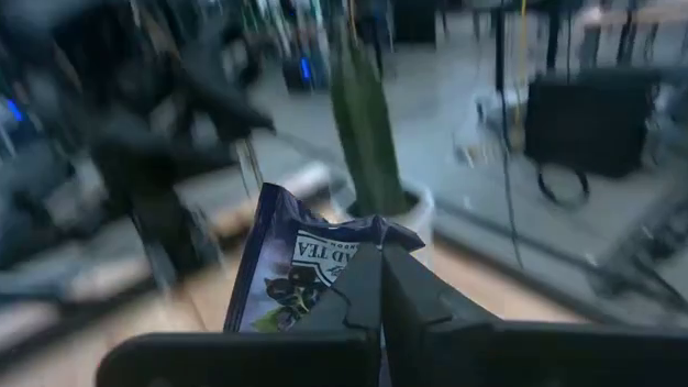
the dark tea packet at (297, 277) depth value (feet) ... 0.4
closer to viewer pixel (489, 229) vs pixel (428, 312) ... pixel (428, 312)
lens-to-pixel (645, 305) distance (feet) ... 4.4
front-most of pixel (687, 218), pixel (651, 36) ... pixel (687, 218)
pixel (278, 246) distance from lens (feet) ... 0.4
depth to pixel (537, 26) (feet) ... 9.5
